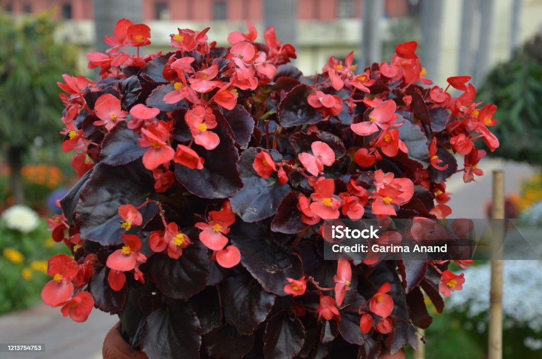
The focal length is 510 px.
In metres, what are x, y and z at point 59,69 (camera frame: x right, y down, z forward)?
(-2.21, -1.15, 5.27)

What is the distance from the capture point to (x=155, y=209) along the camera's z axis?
0.86 meters

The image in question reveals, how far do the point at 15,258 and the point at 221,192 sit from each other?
341 centimetres

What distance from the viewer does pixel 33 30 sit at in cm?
547

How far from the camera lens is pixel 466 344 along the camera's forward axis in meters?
2.77

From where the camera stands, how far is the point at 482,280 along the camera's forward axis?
267 cm

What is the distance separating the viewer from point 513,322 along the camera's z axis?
7.88 feet

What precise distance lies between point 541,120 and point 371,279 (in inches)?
86.5

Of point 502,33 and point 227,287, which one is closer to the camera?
point 227,287

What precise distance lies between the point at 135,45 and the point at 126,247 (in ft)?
1.41

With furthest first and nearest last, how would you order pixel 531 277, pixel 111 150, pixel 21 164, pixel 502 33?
1. pixel 502 33
2. pixel 21 164
3. pixel 531 277
4. pixel 111 150

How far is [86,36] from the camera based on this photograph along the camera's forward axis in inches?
872

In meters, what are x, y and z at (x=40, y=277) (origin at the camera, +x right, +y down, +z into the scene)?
(-1.70, 0.72, 3.73)

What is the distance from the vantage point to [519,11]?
19.0 m

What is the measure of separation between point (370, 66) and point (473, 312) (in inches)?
70.5

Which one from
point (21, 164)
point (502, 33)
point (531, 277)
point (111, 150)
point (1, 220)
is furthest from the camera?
point (502, 33)

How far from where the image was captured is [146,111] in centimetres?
83

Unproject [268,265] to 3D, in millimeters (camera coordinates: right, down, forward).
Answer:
(-4, 144, 852)

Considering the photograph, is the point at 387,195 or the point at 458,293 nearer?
the point at 387,195

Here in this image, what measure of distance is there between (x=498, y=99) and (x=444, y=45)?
20.1 meters

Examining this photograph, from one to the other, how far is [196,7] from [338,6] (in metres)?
6.65

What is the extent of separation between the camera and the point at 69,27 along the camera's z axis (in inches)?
862
